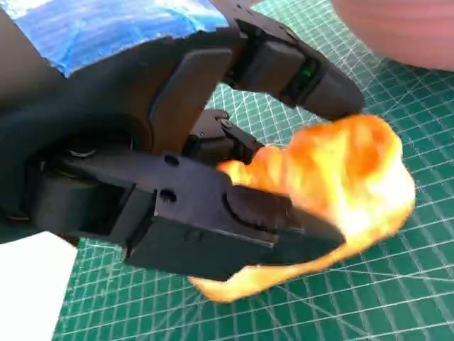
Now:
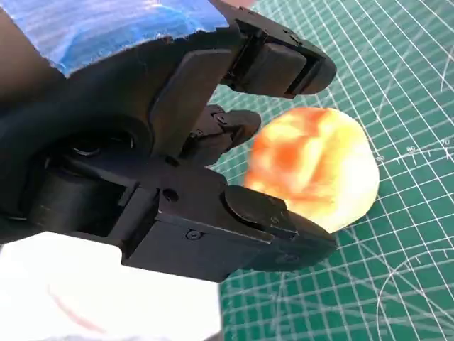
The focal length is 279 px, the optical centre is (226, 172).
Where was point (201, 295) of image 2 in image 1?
[64, 250]
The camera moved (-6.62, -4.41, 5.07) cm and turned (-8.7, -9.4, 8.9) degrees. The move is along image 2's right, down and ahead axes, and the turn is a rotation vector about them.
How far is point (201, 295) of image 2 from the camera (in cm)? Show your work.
Same point in image 1: (64, 250)
Lens distortion: small
Corrected for the turn = (64, 250) rotated by (8.7, 9.4, -8.9) degrees = (134, 220)
Disparity in y = 220 − 295 = -75 px
Pixels from centre = 220 − 172 = 48 px
Depth = (focal length × move down − pixels from centre × move ahead) ÷ disparity = (279 × (-4.41) − 48 × 5.07) ÷ (-75) = (-1230.39 − 243.36) ÷ (-75) = -1473.75 ÷ (-75) = 19.6 cm
